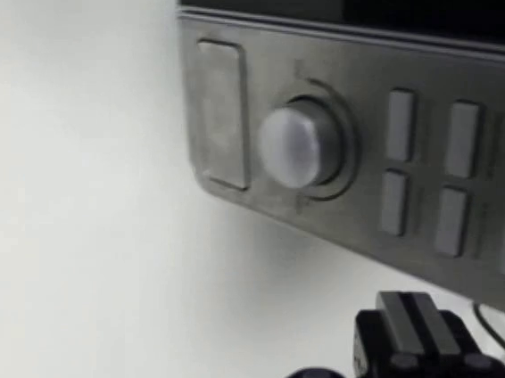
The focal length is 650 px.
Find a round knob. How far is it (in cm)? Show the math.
Location: (298, 137)
Opposite edges: (282, 107), (319, 183)
Apparent span = √((319 − 282)² + (183 − 107)²) = 85 px
Real span ≈ 2.9 cm
Depth = focal length × real span ÷ apparent span = 650 × 2.9 ÷ 85 = 22.2 cm
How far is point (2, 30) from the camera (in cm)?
21.8
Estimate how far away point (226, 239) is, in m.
0.328
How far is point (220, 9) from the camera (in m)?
0.243
